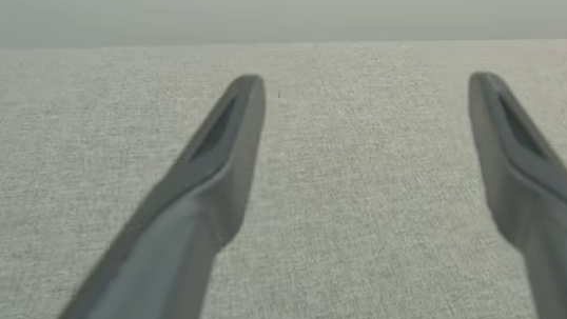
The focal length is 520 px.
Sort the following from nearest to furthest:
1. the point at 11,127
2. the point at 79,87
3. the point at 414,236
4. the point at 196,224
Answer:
the point at 196,224, the point at 414,236, the point at 11,127, the point at 79,87

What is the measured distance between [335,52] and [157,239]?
11.99 inches

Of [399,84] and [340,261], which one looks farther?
[399,84]

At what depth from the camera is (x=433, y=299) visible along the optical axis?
8.39 inches

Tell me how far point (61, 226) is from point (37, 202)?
19mm

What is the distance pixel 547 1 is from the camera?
22.77 inches

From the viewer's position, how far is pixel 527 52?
388mm

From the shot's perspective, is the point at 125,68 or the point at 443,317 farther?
the point at 125,68

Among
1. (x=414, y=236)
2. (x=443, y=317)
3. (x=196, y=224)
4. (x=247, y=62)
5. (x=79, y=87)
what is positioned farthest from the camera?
(x=247, y=62)

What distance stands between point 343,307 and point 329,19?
423 millimetres

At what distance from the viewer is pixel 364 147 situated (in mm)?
277

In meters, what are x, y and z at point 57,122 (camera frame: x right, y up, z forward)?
(-0.116, 0.020, 0.280)

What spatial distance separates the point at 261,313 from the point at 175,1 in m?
0.42

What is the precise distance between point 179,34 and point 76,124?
1.033ft

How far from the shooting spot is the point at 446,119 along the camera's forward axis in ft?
0.99

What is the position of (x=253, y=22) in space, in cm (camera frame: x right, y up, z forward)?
(-3.4, 15.3, 56.7)

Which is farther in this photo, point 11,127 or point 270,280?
point 11,127

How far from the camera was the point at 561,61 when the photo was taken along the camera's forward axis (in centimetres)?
37.9

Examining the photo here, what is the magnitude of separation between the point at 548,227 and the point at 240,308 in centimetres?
15.0

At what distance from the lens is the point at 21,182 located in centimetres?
24.6

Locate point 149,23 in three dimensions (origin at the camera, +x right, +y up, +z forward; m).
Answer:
(-0.146, 0.148, 0.560)

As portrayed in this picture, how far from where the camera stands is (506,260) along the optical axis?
0.747ft

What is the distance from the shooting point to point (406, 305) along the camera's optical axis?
211 millimetres
